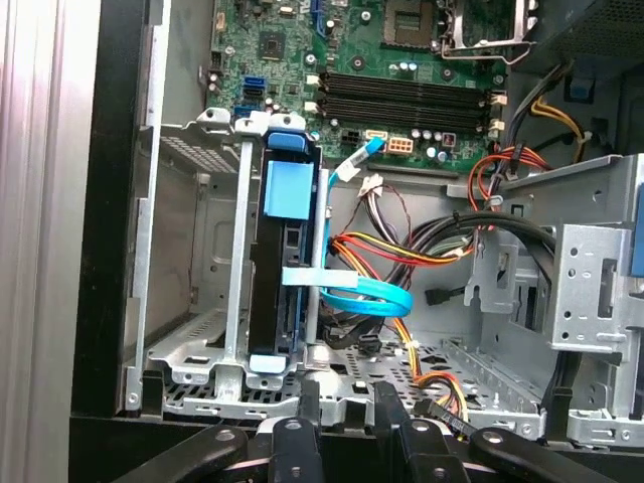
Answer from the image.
Q: Which one is closer up, the surface at (363, 398) or the surface at (278, 35)?
A: the surface at (363, 398)
Q: Next: the surface at (389, 78) or the disk located at (267, 257), which is closer to the camera?
A: the disk located at (267, 257)
Q: Please compare the surface at (130, 347) and the surface at (221, 353) and say which is nearer to the camera.
A: the surface at (130, 347)
Q: Camera distance of the surface at (287, 224)?
A: 19.2 centimeters
Q: Checking: how far is the surface at (479, 33) from my camera right now?
A: 32.5 centimeters
Q: Please determine how far apart the surface at (130, 347) and the disk located at (267, 257) are.
A: 7.3 centimeters
Q: If you stretched a string from the surface at (479, 33) straight to the surface at (278, 35), how long would it be?
A: 16.6 centimeters
Q: Taking depth into account, what's the distance between the surface at (287, 224) and the surface at (389, 78)?
A: 19.4 centimeters
